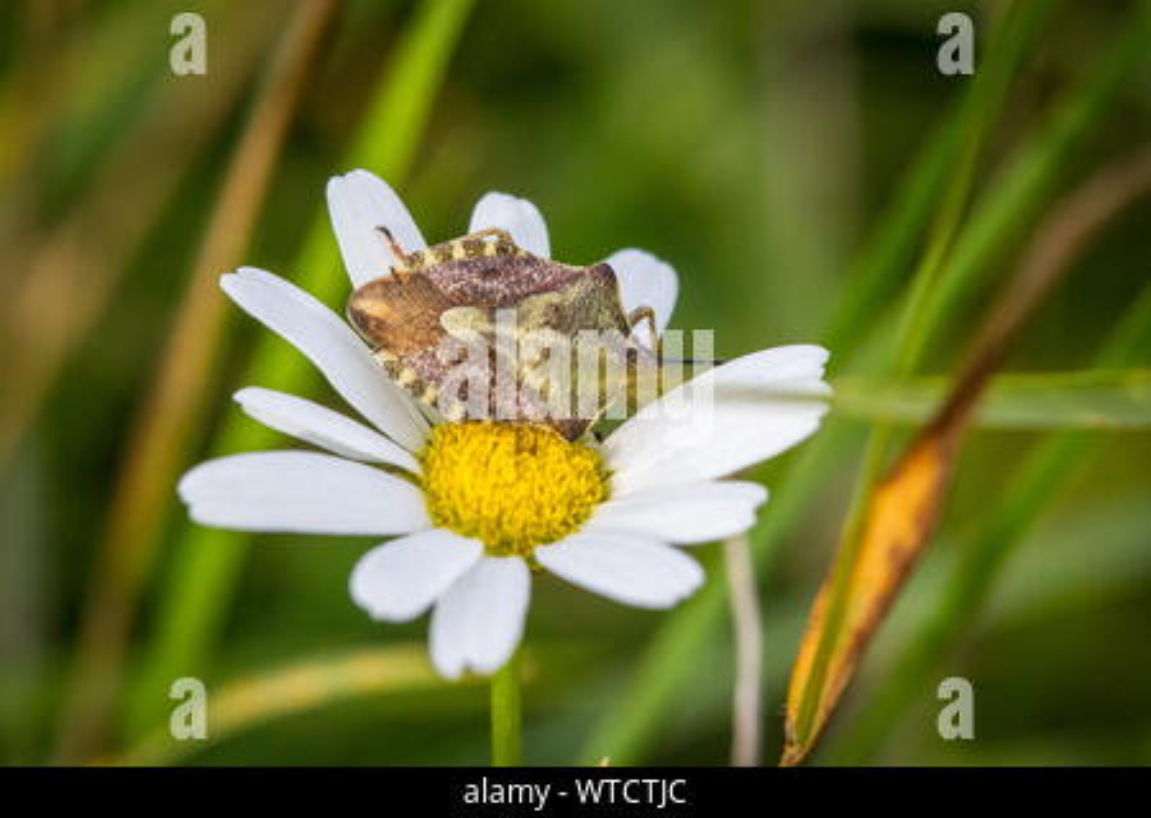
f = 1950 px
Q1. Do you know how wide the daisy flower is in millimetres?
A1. about 23 mm

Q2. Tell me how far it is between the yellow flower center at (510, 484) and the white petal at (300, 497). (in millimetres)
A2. about 11 mm

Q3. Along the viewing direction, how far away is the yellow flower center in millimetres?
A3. about 83 mm

